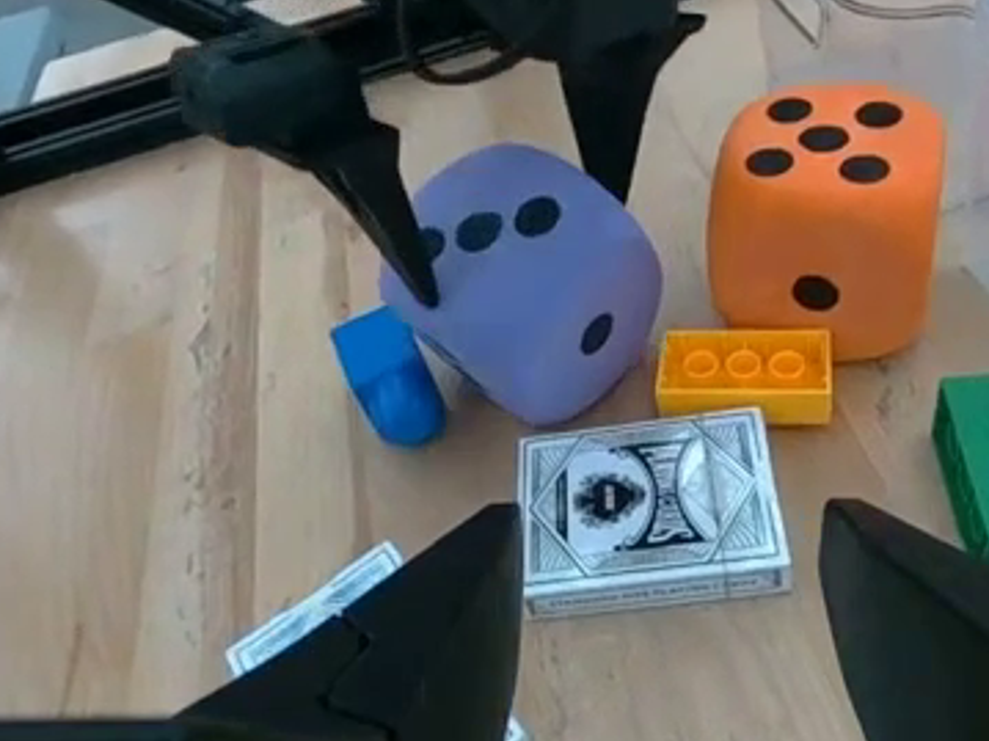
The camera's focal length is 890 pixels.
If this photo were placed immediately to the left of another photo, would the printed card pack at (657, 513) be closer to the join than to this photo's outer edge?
yes
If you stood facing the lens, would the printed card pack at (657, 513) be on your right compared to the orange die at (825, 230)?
yes
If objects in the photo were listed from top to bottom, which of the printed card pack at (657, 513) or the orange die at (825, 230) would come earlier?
the orange die
